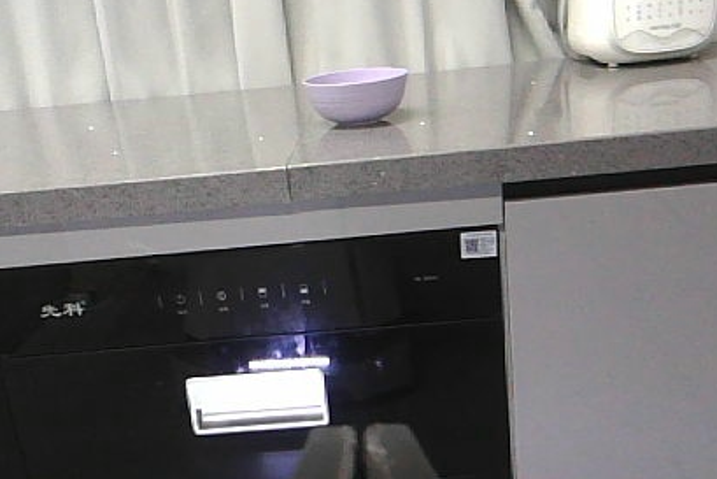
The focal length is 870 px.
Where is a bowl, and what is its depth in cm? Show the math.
Pixel: (353, 97)
Edge pixels: (309, 101), (401, 93)
Apparent size = sqrt((401 - 309)^2 + (101 - 93)^2) = 92 px
Actual size: about 11.4 cm
Depth = focal length * actual size / apparent size = 870 * 11.4 / 92 = 107.8 cm
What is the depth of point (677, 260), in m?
0.945
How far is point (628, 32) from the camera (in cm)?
126.6
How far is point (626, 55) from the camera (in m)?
1.288
